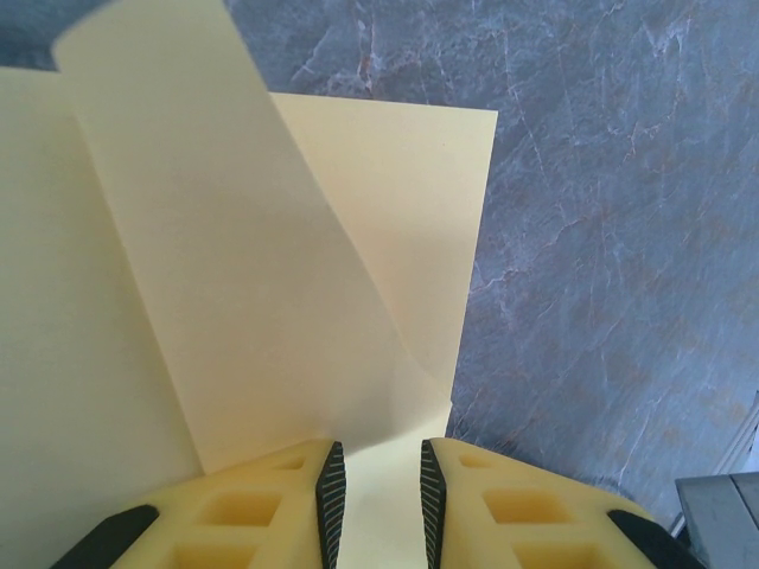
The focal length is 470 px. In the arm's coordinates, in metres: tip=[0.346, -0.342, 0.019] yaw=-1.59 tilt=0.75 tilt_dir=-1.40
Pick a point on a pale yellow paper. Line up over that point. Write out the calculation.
Pale yellow paper: at (93, 432)
Spot straight below the gripper: (362, 445)
Error right in the image ≈ -0.045 m
Error up in the image ≈ 0.025 m
Image right, in the arm's axes = (cos(yaw), sin(yaw)) = (cos(-1.59), sin(-1.59)) = (-0.019, -1.000)
Image up, in the arm's axes = (-sin(yaw), cos(yaw)) = (1.000, -0.019)
Move = error right × image right + error up × image up = -0.045 × (-0.019, -1.000) + 0.025 × (1.000, -0.019) = (0.026, 0.045) m
New position = tip + move = (0.346, -0.342) + (0.026, 0.045) = (0.372, -0.297) m
Distance to move = √(0.026² + 0.045²) = 0.052 m
Lined up before the move (within 0.02 m)? 0.052 ≥ 0.02, so no
